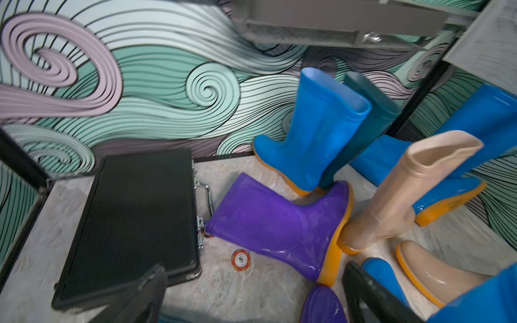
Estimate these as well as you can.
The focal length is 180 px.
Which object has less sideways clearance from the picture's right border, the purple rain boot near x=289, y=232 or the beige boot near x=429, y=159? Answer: the beige boot
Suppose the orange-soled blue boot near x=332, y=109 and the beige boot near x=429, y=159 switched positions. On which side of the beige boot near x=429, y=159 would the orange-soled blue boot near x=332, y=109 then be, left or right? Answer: right
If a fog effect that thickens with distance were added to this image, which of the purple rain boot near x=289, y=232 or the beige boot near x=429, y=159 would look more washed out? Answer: the purple rain boot
